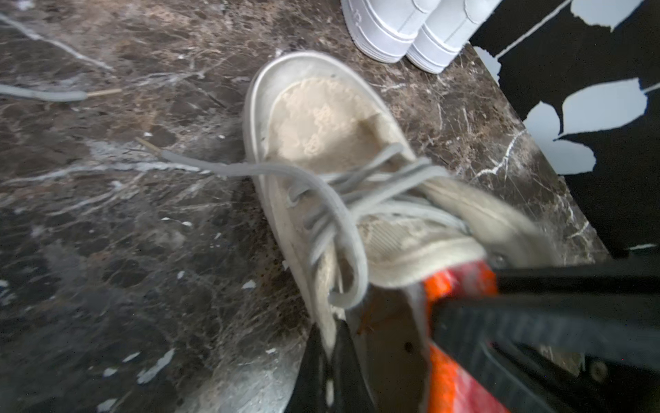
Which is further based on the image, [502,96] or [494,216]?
[502,96]

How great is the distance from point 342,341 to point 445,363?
0.111 feet

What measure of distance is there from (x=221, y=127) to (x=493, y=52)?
540mm

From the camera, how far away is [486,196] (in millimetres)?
87

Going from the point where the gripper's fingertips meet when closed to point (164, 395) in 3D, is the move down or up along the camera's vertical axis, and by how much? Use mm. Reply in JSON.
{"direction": "down", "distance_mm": 45}

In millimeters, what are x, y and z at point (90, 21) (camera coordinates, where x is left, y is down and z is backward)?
(166, -119, -164)

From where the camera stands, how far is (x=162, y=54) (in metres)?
0.18

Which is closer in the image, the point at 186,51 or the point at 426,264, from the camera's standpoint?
the point at 426,264

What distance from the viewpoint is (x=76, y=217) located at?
12.8 centimetres

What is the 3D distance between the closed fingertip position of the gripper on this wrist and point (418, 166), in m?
0.07

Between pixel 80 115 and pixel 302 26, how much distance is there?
0.21m

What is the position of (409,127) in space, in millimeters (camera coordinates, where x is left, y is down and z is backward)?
(-99, -79, -271)

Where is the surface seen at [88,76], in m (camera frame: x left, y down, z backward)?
(0.156, -0.076, -0.153)

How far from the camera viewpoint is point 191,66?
0.18m

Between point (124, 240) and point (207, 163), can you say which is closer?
point (124, 240)

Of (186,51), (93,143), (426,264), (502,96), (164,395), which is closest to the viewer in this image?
(426,264)

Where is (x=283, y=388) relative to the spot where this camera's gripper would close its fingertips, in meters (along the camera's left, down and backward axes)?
(0.025, 0.057, -0.047)

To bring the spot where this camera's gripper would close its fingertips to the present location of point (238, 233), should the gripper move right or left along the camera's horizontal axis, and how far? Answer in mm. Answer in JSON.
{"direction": "left", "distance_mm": 59}

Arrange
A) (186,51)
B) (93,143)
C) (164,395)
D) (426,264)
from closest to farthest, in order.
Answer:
1. (426,264)
2. (164,395)
3. (93,143)
4. (186,51)

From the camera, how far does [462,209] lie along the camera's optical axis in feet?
0.28

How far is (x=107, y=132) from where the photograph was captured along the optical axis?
14.7 cm

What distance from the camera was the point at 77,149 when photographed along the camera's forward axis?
13.8 cm

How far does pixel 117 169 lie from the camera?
14.3cm

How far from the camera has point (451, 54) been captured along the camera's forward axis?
296mm

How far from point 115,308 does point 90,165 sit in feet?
0.27

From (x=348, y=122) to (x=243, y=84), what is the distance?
11.3 centimetres

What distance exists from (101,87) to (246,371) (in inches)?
7.69
